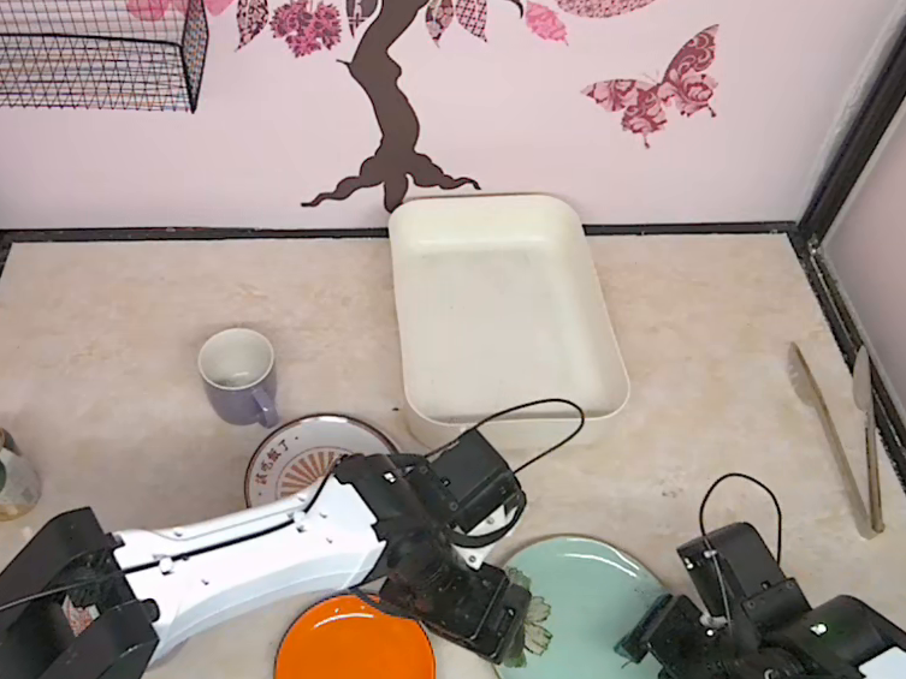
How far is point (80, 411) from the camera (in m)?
1.050
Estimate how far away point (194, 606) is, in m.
0.478
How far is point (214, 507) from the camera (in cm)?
97.0
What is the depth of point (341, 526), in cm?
56.5
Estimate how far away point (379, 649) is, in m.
0.854
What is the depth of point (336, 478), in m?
0.599
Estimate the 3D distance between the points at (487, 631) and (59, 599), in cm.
36.1
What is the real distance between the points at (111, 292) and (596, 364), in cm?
64.1
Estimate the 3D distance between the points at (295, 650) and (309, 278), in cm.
51.7
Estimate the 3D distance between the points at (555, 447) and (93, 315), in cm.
65.6
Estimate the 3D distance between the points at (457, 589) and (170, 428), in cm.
45.7
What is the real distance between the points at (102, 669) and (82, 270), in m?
0.846
